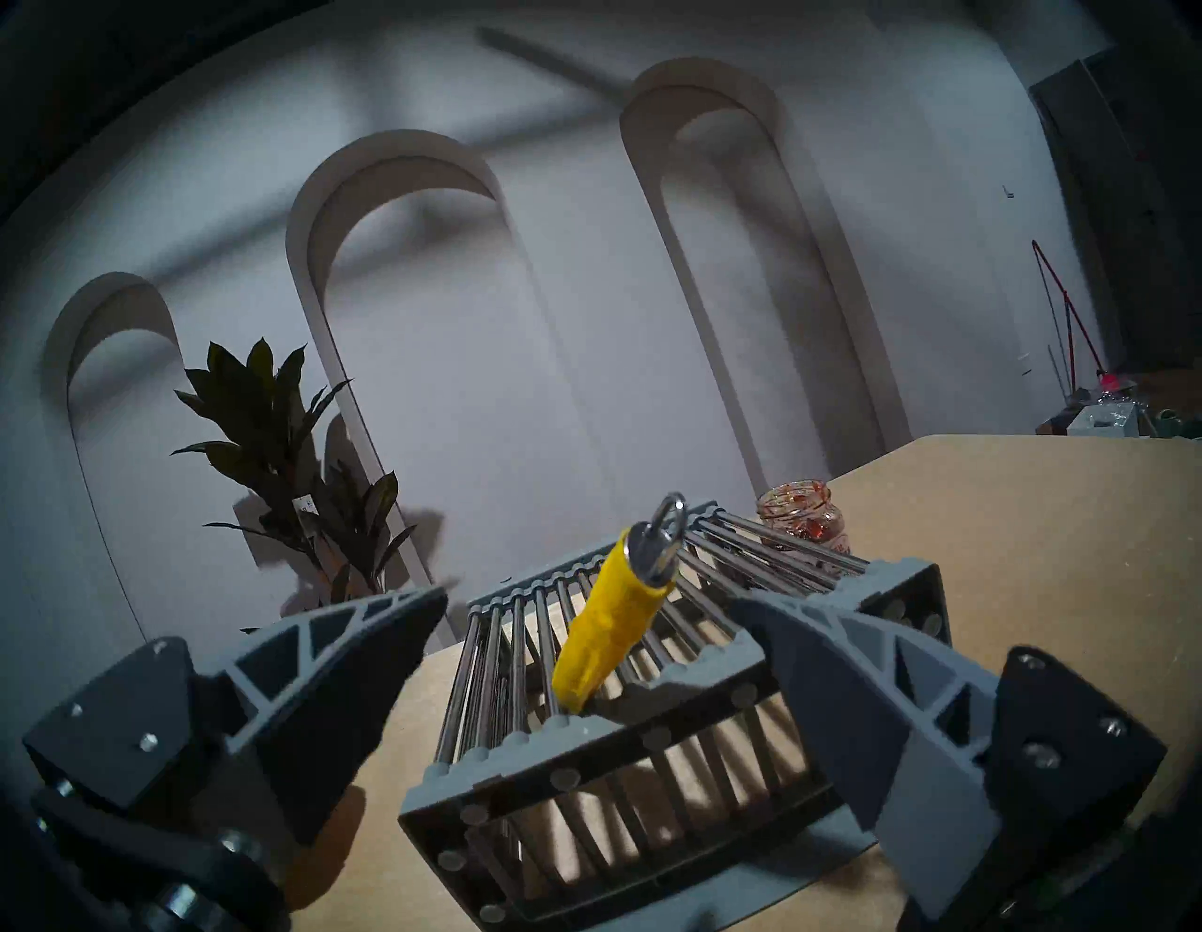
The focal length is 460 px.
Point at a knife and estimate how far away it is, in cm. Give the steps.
Position in the image: (607, 624)
Edge pixels: (593, 585), (652, 622)
Size in pixels = sqrt((652 - 593)^2 + (622 - 585)^2) = 70 px
Physical size: about 1.8 cm
Distance = focal length * physical size / size in pixels = 460 * 1.8 / 70 = 11.8 cm
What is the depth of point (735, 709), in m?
0.15
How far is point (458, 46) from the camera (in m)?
1.48
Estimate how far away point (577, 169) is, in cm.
157.0
